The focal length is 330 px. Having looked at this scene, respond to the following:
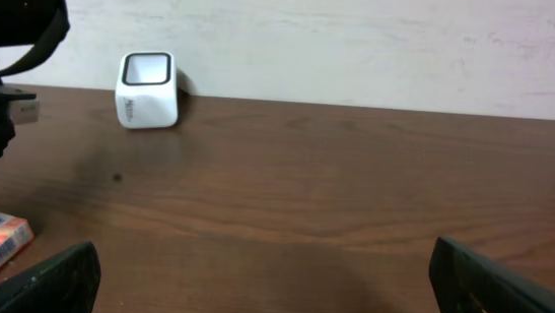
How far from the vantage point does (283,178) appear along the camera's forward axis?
41.2 centimetres

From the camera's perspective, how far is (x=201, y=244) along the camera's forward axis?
0.32 meters

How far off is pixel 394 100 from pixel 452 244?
1.758 feet

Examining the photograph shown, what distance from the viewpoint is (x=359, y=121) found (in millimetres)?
553

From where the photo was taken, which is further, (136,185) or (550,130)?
(550,130)

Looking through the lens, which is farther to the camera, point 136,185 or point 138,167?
point 138,167

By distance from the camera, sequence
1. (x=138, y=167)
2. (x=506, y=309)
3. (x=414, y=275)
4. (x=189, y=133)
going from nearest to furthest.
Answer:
(x=506, y=309) < (x=414, y=275) < (x=138, y=167) < (x=189, y=133)

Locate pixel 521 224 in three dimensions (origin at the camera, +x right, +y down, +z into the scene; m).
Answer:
(0.261, 0.073, 0.368)

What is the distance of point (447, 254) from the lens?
8.9cm

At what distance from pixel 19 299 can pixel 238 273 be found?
23.9 cm

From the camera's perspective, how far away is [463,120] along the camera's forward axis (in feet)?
1.89

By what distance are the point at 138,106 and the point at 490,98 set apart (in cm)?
57.2

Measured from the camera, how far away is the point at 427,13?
50.6cm

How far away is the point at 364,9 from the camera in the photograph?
510 millimetres

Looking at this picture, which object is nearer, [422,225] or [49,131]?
[422,225]

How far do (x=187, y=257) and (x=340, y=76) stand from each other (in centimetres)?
40.2

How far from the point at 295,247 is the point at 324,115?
0.975 feet

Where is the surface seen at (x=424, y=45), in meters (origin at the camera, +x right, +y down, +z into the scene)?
(0.234, -0.177, 0.531)

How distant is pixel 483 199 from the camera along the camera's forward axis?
1.308ft

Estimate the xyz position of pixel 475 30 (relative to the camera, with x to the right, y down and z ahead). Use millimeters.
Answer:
(303, -193, 514)

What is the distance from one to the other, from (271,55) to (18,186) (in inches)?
15.98

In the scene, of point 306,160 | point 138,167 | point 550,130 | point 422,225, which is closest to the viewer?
point 422,225

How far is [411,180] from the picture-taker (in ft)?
1.39
